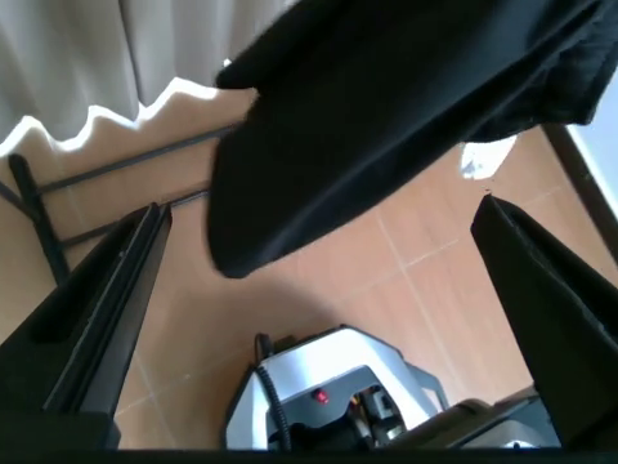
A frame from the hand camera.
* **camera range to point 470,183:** 1.5 m.
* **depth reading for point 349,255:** 1.3 m.
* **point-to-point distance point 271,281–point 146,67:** 0.7 m.
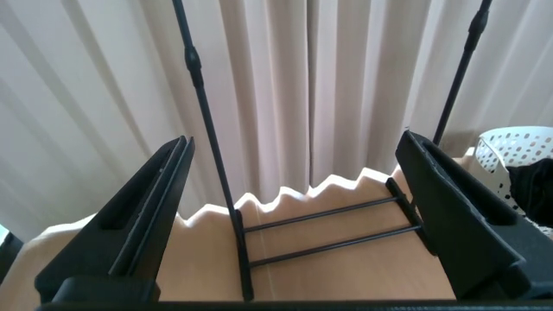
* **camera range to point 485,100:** 1.2 m.
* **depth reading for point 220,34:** 0.9 m.
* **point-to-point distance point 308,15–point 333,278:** 0.9 m.
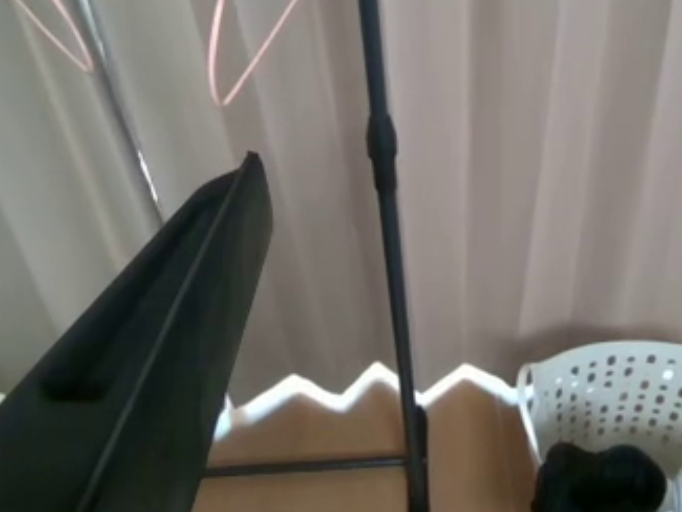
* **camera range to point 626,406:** 1.2 m.
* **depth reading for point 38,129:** 1.1 m.
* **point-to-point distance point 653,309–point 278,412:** 0.8 m.
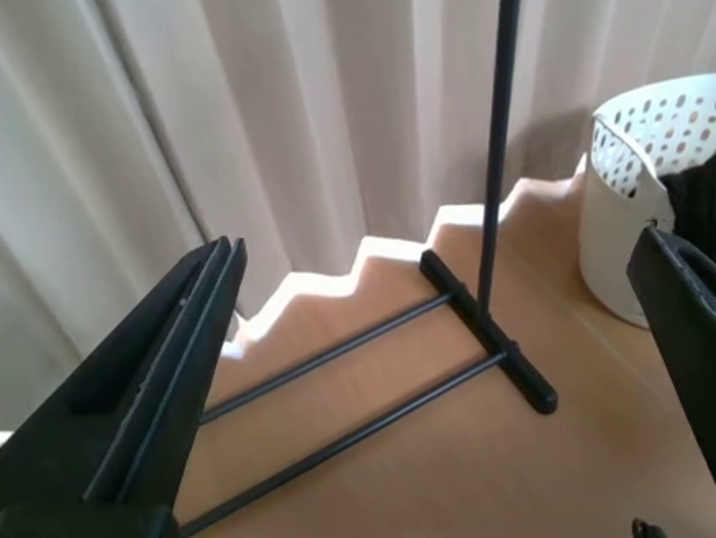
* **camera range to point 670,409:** 0.9 m.
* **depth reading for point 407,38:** 0.8 m.
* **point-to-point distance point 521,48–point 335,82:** 0.4 m.
